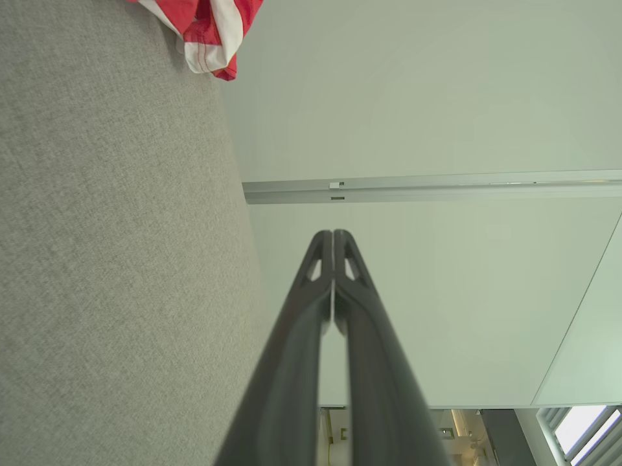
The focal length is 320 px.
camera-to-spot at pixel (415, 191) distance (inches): 30.4
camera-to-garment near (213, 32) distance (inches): 9.9
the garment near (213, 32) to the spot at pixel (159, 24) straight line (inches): 1.6
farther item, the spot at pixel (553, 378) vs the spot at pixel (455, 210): spot at pixel (553, 378)
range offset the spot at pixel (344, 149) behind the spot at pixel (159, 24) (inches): 19.2
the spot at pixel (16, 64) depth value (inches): 5.4
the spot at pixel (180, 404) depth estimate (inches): 10.5
